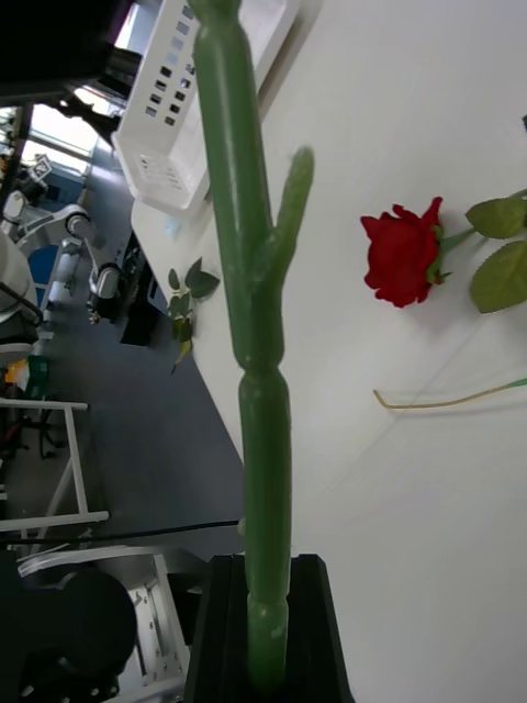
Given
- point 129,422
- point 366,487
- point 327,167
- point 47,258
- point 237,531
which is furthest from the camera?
point 47,258

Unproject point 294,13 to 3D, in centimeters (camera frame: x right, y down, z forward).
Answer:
(4.9, -45.5, 57.2)

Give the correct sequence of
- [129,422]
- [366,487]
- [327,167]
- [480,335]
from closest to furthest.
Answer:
[480,335], [366,487], [327,167], [129,422]

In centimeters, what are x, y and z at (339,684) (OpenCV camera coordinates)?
(1.5, 6.1, 7.8)

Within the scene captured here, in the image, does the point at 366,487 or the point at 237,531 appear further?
the point at 237,531

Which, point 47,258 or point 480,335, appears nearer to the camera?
point 480,335

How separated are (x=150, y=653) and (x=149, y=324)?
222.6cm

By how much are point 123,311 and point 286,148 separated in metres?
2.167

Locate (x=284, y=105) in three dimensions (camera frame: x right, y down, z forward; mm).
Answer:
(38, -350, 607)

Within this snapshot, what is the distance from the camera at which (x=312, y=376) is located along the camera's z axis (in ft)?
1.638

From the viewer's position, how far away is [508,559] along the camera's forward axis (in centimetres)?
31.5

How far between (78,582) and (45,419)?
13.180ft

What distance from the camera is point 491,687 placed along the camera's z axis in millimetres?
315

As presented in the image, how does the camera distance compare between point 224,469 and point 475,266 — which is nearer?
point 475,266

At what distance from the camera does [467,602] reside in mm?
334

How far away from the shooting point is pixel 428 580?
1.183 ft

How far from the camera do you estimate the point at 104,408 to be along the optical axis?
3129mm

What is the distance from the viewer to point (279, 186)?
23.42 inches

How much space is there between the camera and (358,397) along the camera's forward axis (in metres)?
0.443

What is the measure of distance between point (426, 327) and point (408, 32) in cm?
31.9

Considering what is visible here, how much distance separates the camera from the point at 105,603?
436 millimetres

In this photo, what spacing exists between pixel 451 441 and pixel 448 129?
0.285 m

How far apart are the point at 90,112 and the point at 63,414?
3.159 m
